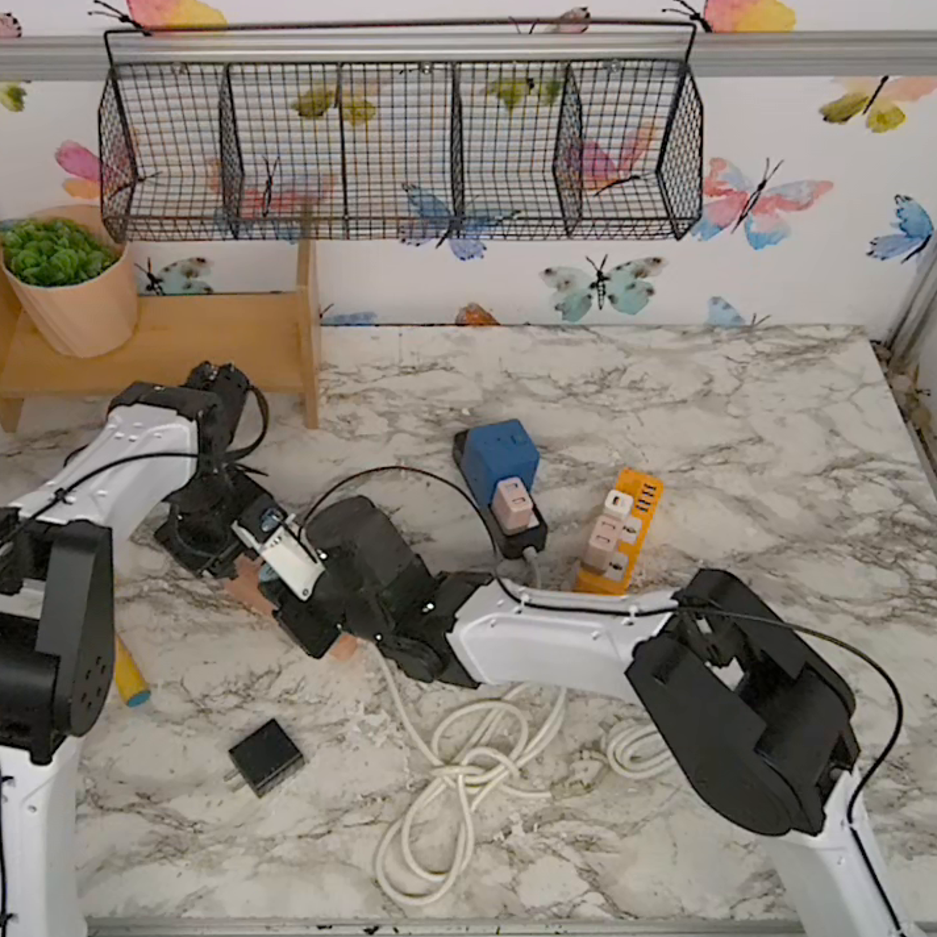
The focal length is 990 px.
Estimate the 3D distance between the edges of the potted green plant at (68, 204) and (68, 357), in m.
0.166
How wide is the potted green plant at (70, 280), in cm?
13.8
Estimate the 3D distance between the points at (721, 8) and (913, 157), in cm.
28.2
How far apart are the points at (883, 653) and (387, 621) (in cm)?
53.7
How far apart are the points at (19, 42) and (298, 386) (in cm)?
43.5
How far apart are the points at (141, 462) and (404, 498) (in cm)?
46.1
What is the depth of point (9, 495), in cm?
109.1
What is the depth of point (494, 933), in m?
0.835
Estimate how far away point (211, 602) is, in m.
1.009
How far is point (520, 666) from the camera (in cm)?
67.9
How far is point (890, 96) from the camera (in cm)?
101.8
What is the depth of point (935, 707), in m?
0.937
